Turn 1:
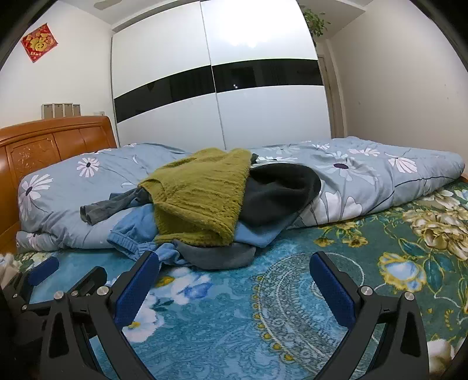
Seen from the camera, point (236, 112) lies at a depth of 56 in.
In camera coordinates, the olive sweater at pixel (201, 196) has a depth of 11 in.
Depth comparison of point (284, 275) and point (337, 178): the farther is point (337, 178).
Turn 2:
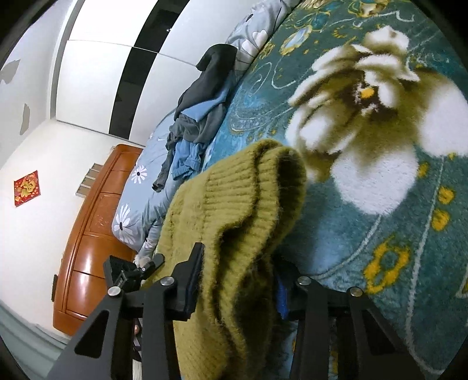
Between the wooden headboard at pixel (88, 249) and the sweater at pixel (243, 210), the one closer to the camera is the sweater.
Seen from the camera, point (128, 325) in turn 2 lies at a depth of 2 in.
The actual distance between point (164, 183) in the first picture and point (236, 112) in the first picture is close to 52 in.
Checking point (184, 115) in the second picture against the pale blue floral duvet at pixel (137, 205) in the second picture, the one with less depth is point (184, 115) in the second picture.
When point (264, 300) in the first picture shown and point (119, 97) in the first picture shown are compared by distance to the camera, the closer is point (264, 300) in the first picture shown.
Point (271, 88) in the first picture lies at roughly 53 in from the camera.
